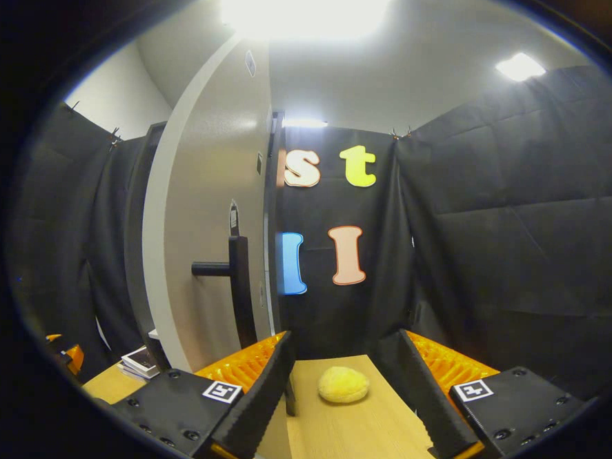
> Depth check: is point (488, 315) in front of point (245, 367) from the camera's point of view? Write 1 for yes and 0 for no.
0
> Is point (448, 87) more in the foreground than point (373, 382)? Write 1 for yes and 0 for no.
0
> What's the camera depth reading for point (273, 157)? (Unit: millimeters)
about 422 mm
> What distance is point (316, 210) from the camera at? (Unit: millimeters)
about 961 mm
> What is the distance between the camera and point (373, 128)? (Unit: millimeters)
about 1085 mm
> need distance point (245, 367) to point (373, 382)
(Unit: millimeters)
about 681 mm
